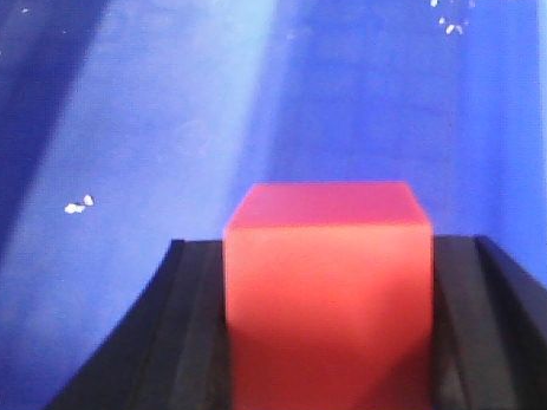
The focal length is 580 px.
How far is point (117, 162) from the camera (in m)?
0.356
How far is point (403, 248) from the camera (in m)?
0.094
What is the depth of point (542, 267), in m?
0.163
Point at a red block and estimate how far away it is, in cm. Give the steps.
Location: (326, 260)
Edges: (227, 302), (431, 302)
Size in the image = 431 − 227 = 204 px
Physical size ≈ 3.3 cm
Depth = focal length × physical size ÷ size in the image = 580 × 3.3 ÷ 204 = 9.4 cm
